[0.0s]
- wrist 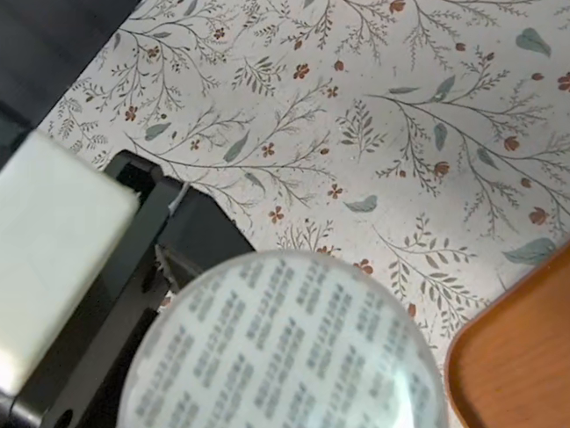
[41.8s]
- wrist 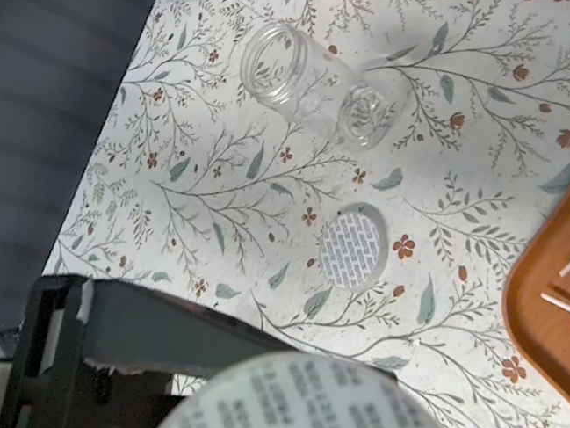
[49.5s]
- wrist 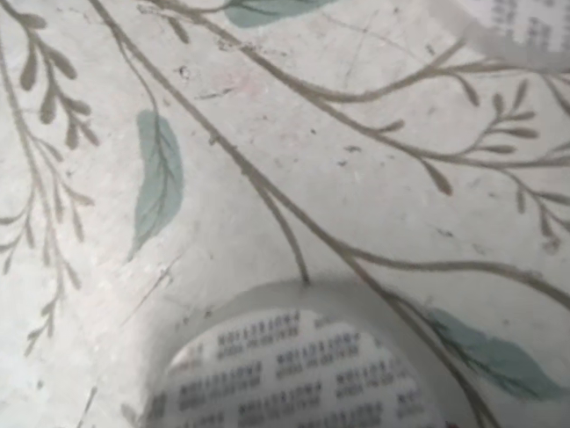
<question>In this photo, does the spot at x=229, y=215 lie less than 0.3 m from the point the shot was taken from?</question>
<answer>yes</answer>
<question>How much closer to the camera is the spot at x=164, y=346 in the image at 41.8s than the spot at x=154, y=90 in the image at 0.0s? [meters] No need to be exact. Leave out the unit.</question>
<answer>0.49</answer>
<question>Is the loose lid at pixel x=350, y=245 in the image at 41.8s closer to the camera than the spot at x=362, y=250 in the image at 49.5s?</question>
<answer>no</answer>
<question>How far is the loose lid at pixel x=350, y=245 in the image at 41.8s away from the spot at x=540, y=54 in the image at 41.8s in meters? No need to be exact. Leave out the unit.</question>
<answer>0.19</answer>
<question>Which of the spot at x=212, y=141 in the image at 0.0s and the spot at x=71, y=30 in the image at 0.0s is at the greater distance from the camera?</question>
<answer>spot at x=71, y=30 in the image at 0.0s</answer>
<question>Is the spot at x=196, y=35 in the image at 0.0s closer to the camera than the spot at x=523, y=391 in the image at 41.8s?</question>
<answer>no</answer>
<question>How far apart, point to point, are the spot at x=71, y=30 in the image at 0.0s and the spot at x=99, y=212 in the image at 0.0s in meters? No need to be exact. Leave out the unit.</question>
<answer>0.72</answer>
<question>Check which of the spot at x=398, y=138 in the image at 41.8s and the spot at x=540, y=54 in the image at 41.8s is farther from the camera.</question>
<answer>spot at x=398, y=138 in the image at 41.8s</answer>
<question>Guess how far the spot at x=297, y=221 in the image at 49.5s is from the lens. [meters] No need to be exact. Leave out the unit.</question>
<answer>0.11</answer>
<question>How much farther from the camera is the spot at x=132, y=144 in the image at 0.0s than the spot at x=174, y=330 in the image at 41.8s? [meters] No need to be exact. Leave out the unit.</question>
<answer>0.47</answer>
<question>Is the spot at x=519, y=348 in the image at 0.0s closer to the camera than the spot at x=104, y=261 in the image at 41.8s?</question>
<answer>yes</answer>
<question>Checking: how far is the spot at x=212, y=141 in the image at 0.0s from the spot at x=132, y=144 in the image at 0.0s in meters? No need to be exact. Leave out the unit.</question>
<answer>0.11</answer>
